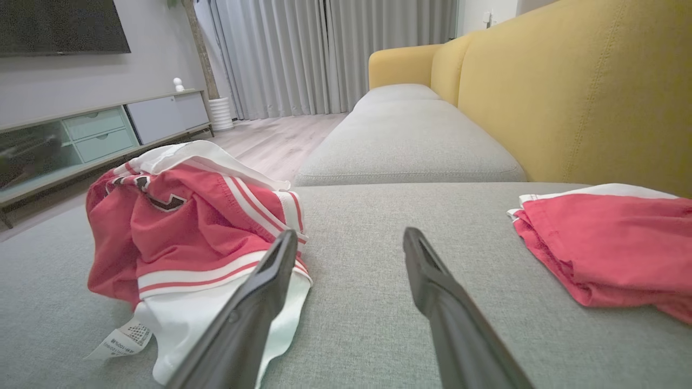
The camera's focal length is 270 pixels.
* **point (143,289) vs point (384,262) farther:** point (384,262)
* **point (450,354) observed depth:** 0.065 metres
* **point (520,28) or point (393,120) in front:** point (520,28)
